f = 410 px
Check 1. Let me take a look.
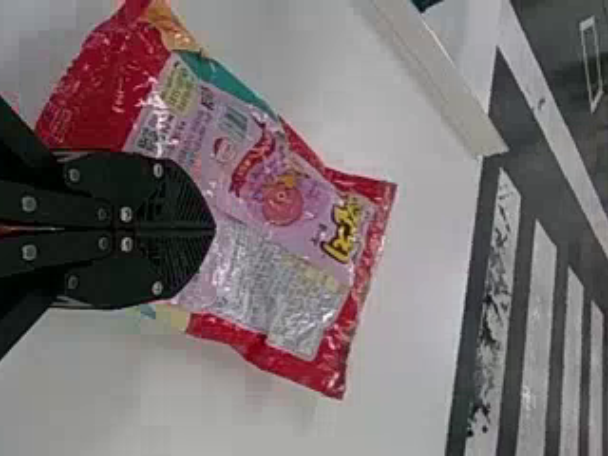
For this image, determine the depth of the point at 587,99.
15.7 ft

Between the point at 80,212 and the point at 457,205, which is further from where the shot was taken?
The point at 457,205

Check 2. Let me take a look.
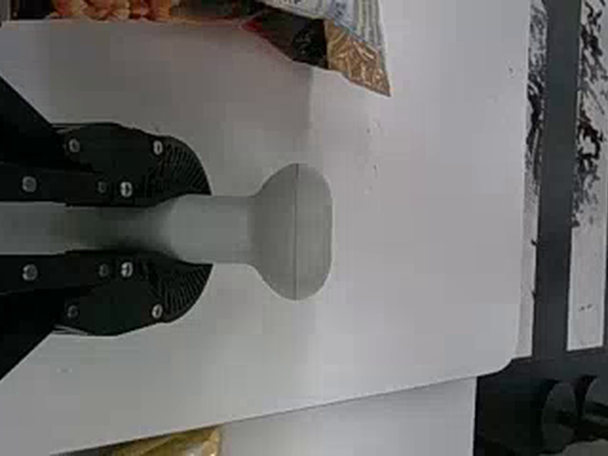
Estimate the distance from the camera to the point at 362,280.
1.0 ft

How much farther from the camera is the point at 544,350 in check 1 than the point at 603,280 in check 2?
2.7 ft

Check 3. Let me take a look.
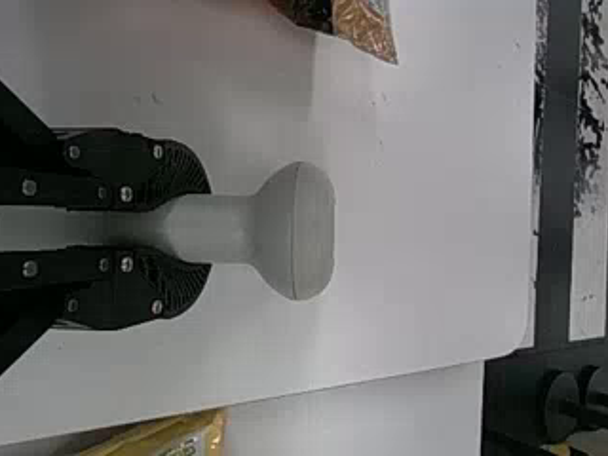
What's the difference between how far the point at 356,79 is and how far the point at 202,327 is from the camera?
0.2 ft

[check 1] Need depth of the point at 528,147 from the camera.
10.0 ft

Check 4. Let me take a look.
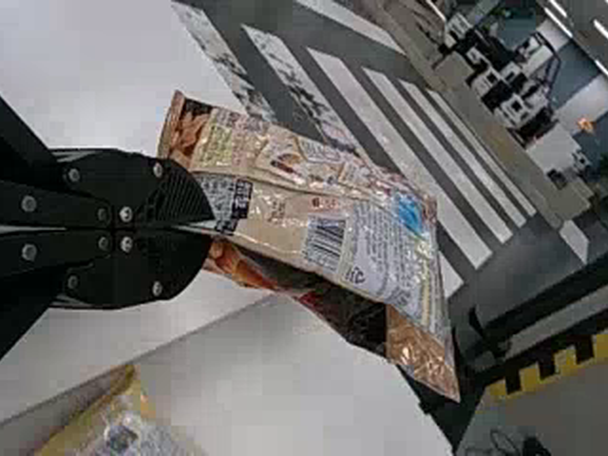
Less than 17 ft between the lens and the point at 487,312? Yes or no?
Yes

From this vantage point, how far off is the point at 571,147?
24.1 ft

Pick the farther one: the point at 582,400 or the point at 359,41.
The point at 359,41

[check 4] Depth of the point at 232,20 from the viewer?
9.2 ft

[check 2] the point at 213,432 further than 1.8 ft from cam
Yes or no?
No

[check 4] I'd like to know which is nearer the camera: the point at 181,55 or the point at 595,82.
The point at 181,55

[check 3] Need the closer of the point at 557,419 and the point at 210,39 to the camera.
The point at 210,39

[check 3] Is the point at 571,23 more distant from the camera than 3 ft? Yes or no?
Yes

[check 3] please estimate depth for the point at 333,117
1.0 ft

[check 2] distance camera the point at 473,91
1.3 ft

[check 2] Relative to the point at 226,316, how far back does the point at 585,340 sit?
5.8 ft

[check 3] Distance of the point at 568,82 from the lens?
6.3 ft

